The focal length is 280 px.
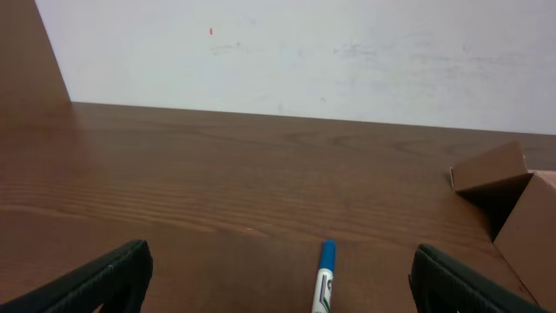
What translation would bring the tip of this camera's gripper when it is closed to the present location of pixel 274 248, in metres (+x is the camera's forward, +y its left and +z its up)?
(0.218, 0.005, -0.067)

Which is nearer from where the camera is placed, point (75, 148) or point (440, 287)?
point (440, 287)

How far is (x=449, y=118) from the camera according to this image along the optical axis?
0.584 metres

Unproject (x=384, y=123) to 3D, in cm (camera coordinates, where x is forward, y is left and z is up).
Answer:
(60.8, -22.5, 7.2)

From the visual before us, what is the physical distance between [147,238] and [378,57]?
497 millimetres

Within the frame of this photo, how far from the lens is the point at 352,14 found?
0.512m

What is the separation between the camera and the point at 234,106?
2.076ft

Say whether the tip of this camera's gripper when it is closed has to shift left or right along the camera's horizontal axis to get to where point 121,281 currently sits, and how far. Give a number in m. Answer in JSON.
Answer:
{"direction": "left", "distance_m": 0.044}

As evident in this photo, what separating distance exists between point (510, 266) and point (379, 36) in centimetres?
41.5

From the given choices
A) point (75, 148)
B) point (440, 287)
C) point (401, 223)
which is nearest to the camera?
point (440, 287)

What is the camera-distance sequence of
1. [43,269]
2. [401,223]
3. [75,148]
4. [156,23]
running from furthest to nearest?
[156,23], [75,148], [401,223], [43,269]

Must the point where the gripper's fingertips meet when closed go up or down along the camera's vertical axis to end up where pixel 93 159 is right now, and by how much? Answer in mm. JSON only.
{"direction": "up", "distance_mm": 30}

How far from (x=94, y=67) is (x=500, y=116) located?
0.881 m

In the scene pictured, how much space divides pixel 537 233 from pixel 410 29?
39.3 centimetres

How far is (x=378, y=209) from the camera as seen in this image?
37.2 cm

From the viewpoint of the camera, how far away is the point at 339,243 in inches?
12.68

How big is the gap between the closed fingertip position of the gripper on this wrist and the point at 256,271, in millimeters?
210

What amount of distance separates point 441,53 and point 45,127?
781 millimetres

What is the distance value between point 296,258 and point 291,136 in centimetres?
28.5

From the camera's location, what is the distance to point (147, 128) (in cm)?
55.9

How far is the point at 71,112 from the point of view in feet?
2.018

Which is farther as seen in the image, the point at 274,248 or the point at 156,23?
the point at 156,23

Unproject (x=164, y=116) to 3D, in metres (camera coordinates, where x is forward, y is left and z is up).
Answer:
(0.611, 0.251, 0.087)

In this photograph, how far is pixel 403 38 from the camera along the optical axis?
520 millimetres

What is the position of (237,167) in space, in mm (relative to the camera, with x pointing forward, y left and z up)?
(449, 68, -16)

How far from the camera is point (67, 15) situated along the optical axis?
22.94 inches

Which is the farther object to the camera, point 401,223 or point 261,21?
point 261,21
